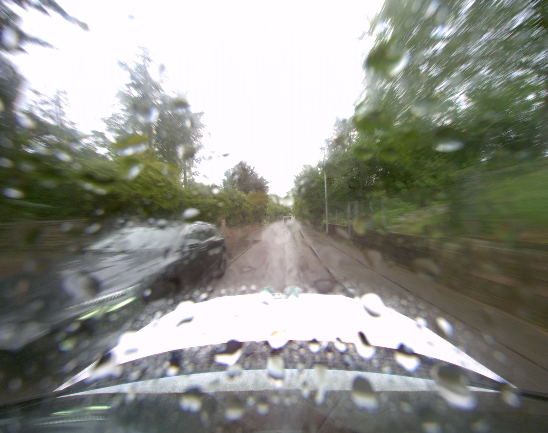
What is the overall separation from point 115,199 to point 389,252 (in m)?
12.3

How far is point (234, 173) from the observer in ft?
83.0

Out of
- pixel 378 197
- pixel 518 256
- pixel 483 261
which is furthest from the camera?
pixel 378 197

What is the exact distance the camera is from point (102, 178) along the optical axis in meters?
8.82

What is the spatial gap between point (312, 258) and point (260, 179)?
19.9 metres

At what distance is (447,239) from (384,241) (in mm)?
2364

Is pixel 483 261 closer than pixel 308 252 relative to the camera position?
Yes

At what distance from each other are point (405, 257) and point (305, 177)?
45.7 ft

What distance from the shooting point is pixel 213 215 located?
12.1m

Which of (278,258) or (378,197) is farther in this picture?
(378,197)

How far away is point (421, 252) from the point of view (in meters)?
4.42

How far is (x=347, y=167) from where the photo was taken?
16.8 metres

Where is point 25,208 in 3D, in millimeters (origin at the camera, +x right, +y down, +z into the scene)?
(-7629, -212, 6190)

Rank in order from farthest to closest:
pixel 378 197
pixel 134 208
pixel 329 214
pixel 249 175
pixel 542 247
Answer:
pixel 249 175, pixel 329 214, pixel 378 197, pixel 134 208, pixel 542 247

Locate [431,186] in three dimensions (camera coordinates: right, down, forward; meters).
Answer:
(10.05, -1.87, 13.39)

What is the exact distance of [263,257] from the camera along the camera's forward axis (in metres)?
7.89

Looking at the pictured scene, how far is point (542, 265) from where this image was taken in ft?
7.80

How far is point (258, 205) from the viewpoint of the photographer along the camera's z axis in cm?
2364

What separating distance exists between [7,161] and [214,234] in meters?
5.09

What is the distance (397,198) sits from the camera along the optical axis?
14802 millimetres

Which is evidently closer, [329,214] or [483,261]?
[483,261]

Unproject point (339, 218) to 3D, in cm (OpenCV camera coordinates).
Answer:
(434, 21, 1440)

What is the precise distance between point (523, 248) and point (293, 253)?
652 centimetres
